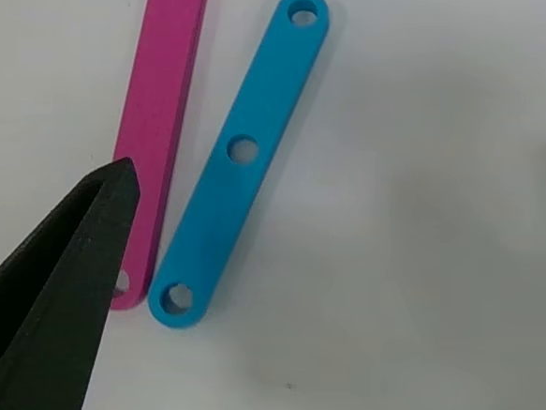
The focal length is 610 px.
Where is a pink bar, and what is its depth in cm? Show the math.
Pixel: (164, 59)
Endpoints: (120, 117), (180, 129)
Span in pixels = √((180 - 120)² + (129 - 117)²) = 61 px
Real span ≈ 2.0 cm
Depth = focal length × real span / span in pixels = 610 × 2.0 / 61 = 20.0 cm
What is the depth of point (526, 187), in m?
0.196
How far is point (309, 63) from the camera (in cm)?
20.1
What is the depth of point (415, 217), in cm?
19.5
